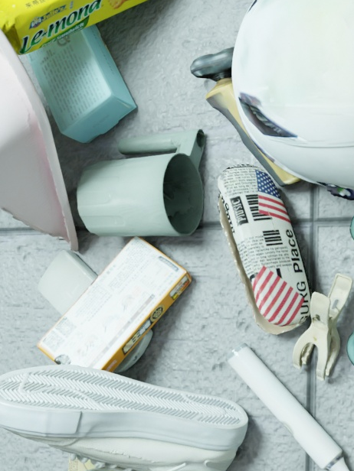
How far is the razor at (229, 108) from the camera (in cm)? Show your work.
Edge pixels: (211, 53), (280, 186)
Actual size across the line of sight ≈ 14.8 cm
Apparent size = √((280 - 211)² + (186 - 53)²) = 150 px
Focal length ≈ 700 px
Depth = focal length × actual size / apparent size = 700 × 14.8 / 150 = 69.1 cm
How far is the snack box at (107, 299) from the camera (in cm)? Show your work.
Edge pixels: (149, 244), (57, 362)
Actual size across the line of sight ≈ 15.4 cm
Apparent size = √((149 - 57)² + (362 - 244)²) = 150 px
Depth = focal length × actual size / apparent size = 700 × 15.4 / 150 = 71.9 cm
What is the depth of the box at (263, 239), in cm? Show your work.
Edge pixels: (235, 166), (293, 329)
Actual size across the line of sight ≈ 16.3 cm
Apparent size = √((293 - 235)² + (329 - 166)²) = 173 px
Depth = focal length × actual size / apparent size = 700 × 16.3 / 173 = 66.0 cm
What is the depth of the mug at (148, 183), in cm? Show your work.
Edge pixels: (77, 186), (203, 186)
Actual size across the line of sight ≈ 13.1 cm
Apparent size = 203 - 77 = 126 px
Depth = focal length × actual size / apparent size = 700 × 13.1 / 126 = 72.8 cm
